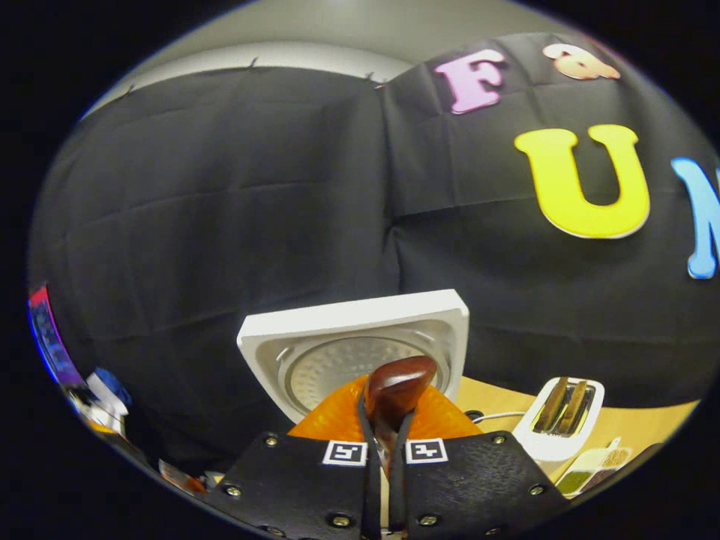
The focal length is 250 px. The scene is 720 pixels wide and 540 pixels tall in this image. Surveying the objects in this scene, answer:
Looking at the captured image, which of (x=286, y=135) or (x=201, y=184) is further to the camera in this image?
(x=286, y=135)

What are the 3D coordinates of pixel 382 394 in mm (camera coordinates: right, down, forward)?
(8, 57, 85)

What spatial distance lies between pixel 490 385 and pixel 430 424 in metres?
0.634

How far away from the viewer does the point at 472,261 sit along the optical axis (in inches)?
23.26

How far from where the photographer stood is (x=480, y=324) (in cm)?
58.2

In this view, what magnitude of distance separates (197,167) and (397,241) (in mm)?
807

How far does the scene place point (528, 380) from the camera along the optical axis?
1.666 ft

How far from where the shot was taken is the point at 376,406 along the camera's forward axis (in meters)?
0.087

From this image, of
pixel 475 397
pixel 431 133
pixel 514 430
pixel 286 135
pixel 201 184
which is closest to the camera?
pixel 514 430

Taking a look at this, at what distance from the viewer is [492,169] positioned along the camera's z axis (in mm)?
500

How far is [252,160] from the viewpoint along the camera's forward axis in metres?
0.762

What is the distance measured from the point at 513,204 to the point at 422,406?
1.888ft

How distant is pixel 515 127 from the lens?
0.419m

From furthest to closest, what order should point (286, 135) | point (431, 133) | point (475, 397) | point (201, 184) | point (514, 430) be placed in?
point (286, 135) → point (201, 184) → point (431, 133) → point (475, 397) → point (514, 430)

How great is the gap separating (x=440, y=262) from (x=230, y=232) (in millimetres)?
738

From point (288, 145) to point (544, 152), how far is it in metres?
0.866

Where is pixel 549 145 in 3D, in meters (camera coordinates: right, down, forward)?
(0.441, -0.347, 0.364)

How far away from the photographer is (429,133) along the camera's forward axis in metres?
0.587

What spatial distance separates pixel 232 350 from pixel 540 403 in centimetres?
101.3

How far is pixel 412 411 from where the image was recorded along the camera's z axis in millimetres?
91

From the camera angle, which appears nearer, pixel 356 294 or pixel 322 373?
pixel 322 373

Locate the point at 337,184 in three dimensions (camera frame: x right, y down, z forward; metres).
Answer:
(-0.082, -0.329, 0.769)

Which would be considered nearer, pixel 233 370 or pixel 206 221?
pixel 206 221
